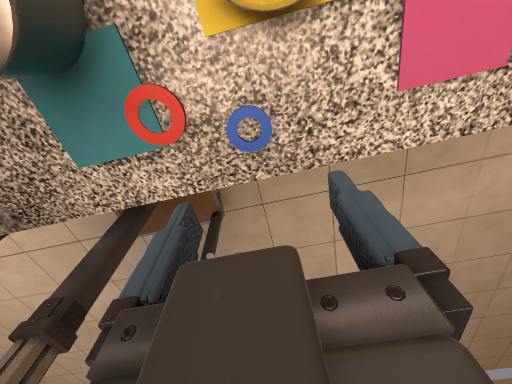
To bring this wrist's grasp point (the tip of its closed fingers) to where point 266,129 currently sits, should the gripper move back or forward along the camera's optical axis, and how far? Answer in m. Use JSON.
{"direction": "forward", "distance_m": 0.203}

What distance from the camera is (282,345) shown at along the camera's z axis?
0.04m

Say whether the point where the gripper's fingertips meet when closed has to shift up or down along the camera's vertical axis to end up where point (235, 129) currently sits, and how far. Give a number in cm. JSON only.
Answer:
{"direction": "up", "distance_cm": 10.9}

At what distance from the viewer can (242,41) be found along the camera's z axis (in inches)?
12.12

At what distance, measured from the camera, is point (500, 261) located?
166.2 centimetres

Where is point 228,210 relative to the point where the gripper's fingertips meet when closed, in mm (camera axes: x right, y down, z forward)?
(-175, 107, 1236)

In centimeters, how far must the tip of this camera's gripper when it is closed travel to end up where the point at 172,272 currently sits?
7.2

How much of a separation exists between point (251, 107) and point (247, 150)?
69 millimetres

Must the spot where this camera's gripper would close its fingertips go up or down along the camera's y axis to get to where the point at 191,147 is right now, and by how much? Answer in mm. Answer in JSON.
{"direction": "up", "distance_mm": 85}

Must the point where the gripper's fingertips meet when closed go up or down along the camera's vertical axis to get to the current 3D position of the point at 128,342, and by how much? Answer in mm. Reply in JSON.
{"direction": "down", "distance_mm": 36}

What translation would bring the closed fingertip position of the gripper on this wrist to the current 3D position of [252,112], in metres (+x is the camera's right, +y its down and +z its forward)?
(-0.009, -0.132, 0.189)

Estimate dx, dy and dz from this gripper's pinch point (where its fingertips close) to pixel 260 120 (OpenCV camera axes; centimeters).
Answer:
(0.4, -12.2, 19.6)

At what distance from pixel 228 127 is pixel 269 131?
6.6 centimetres

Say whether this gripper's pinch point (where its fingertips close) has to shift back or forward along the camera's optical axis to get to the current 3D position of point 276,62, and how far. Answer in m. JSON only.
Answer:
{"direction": "forward", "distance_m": 0.163}

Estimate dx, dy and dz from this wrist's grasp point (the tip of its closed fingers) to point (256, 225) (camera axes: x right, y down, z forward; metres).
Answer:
(0.000, 0.210, 1.298)

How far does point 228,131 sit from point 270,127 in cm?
6.8

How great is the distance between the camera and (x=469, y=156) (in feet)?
4.06

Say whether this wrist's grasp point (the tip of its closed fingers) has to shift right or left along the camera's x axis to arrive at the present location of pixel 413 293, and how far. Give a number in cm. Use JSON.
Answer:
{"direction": "right", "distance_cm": 3.8}

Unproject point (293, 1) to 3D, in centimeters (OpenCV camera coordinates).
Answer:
(4.3, -21.6, 25.3)

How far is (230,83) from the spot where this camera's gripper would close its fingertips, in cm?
24.8
